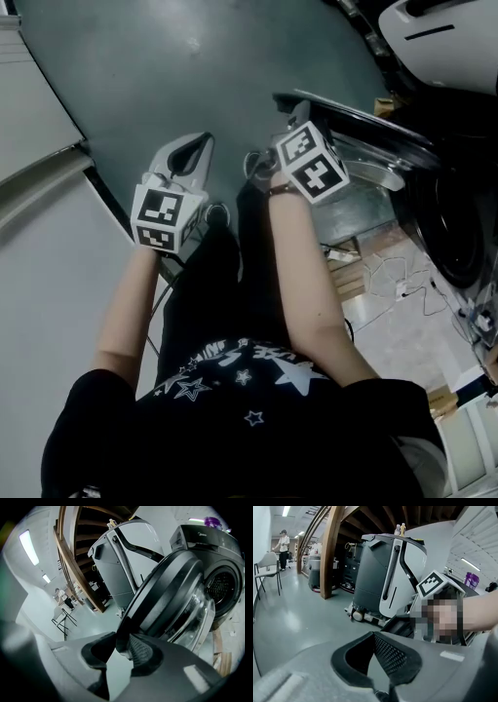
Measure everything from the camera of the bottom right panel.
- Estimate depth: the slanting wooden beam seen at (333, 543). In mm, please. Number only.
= 786
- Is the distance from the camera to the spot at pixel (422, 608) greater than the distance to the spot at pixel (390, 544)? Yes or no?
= No.
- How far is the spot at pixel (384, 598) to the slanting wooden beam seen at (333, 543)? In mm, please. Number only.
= 1051
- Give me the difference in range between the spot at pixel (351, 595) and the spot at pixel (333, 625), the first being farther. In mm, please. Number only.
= 664
